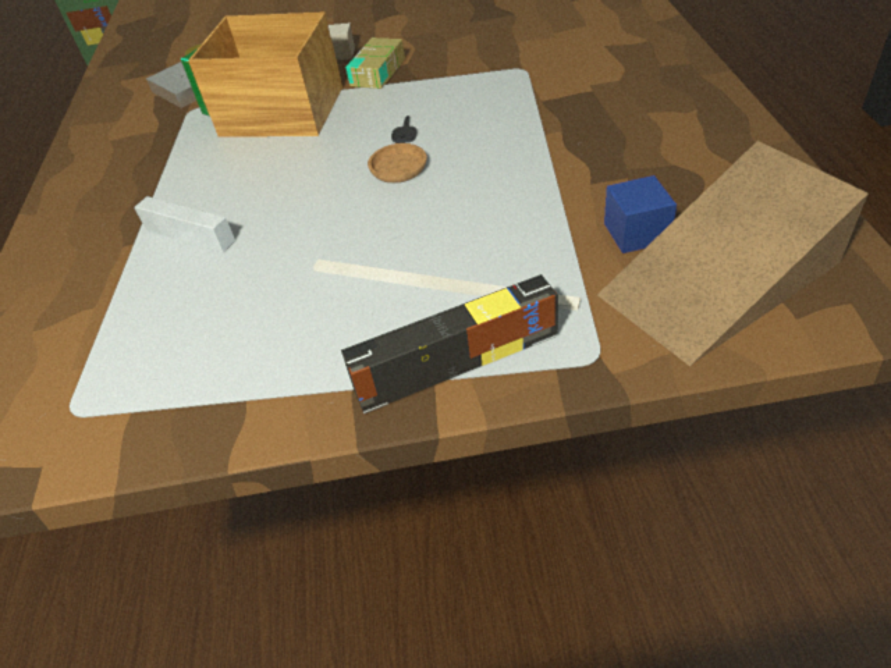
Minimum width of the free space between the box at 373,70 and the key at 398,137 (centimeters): 7.0
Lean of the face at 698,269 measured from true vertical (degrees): 68
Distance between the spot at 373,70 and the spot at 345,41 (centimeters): 8.7
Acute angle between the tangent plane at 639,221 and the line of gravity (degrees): 0
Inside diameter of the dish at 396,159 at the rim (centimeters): 4.8
